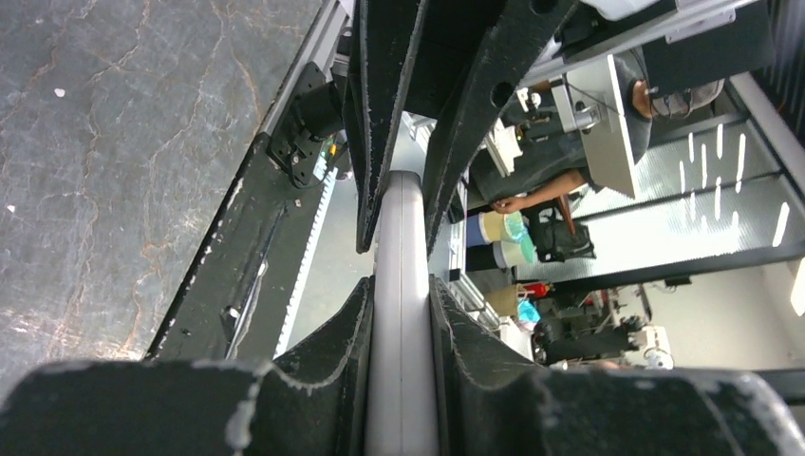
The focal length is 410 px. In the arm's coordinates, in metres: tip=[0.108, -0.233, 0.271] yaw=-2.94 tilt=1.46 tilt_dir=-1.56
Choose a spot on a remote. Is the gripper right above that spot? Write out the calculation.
Remote: pixel (403, 314)
Going straight down, the gripper lands at: (68, 354)
Error right in the image ≈ -0.028 m, after correcting for the viewing angle (in raw pixels, the point is right of the landing spot)
Error up in the image ≈ -0.021 m, after correcting for the viewing angle (in raw pixels, the point is above the landing spot)
Image right, in the arm's axes = (cos(yaw), sin(yaw)) = (cos(-2.94), sin(-2.94)) = (-0.980, -0.200)
Image up, in the arm's axes = (-sin(yaw), cos(yaw)) = (0.200, -0.980)
Move = error right * image right + error up * image up = -0.028 * (-0.980, -0.200) + (-0.021) * (0.200, -0.980) = (0.023, 0.026) m
Goal = tip + move = (0.108, -0.233) + (0.023, 0.026) = (0.131, -0.207) m
Distance to move = sqrt(0.023^2 + 0.026^2) = 0.035 m
Lined up (within 0.02 m)? 0.035 >= 0.02, so no
